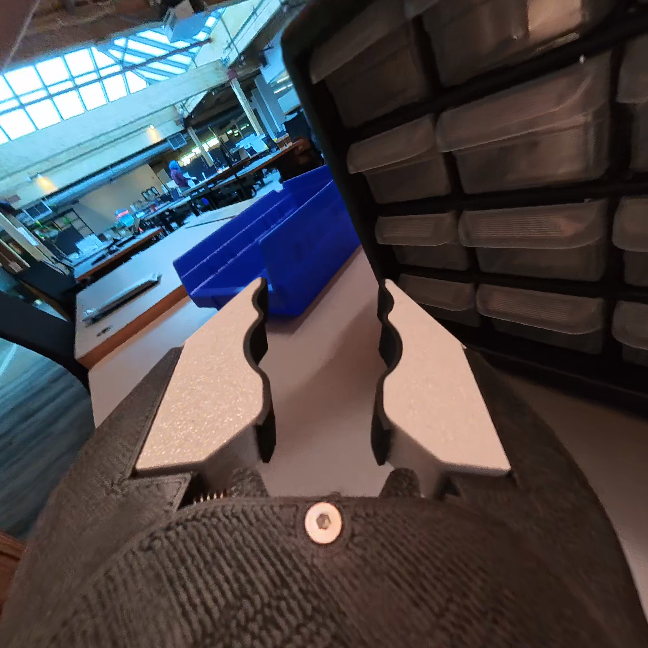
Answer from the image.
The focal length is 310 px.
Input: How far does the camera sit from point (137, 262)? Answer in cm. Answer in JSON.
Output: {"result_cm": 133.7}
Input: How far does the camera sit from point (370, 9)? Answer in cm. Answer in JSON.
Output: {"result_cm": 11.5}
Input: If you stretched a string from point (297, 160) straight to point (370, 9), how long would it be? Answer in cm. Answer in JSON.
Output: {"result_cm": 393.6}
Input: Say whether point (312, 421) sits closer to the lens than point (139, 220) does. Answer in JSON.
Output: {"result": true}
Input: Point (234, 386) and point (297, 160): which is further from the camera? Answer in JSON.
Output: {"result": "point (297, 160)"}
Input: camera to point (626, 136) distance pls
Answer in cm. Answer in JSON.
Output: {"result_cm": 9.5}
